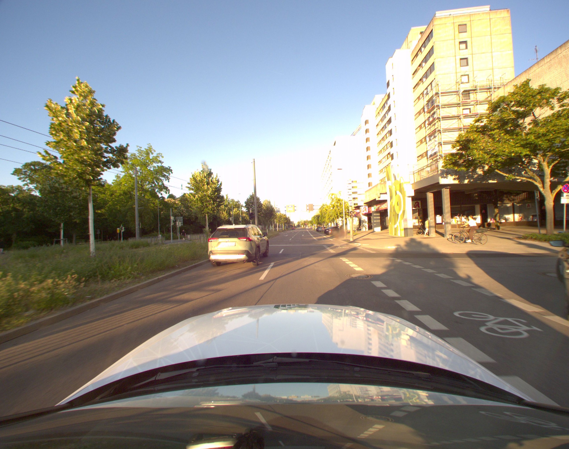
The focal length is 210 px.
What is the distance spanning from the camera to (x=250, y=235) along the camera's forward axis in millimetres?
8022

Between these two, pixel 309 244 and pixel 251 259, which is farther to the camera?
pixel 309 244

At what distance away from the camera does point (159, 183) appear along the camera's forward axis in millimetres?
49285

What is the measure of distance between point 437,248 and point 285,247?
971cm

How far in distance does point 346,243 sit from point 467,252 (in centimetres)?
936

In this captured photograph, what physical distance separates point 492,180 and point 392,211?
31.4 ft

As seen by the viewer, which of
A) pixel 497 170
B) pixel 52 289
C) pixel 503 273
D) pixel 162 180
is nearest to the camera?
pixel 52 289

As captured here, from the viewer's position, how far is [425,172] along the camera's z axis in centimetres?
1969

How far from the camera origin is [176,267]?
7868 millimetres

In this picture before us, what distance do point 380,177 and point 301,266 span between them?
63.6m

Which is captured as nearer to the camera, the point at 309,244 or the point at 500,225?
the point at 309,244

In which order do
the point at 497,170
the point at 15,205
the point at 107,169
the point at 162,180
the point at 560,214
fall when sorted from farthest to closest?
the point at 162,180
the point at 15,205
the point at 560,214
the point at 497,170
the point at 107,169

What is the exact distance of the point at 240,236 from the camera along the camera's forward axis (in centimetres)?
752

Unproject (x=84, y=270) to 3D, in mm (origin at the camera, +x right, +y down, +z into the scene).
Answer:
(-5314, 1216, 5541)

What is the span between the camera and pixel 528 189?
1967 centimetres

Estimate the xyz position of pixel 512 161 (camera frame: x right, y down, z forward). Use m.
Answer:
(15.25, -4.19, 14.53)

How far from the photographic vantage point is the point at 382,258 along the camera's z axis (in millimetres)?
9253

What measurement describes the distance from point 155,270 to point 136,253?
1038 millimetres

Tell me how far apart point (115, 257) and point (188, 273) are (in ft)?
7.59

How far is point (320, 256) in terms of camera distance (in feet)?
34.4

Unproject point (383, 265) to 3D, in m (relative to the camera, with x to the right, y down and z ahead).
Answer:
(3.40, 1.50, 7.60)

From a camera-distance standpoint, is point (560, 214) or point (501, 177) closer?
point (501, 177)

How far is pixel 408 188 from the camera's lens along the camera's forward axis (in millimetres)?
21459
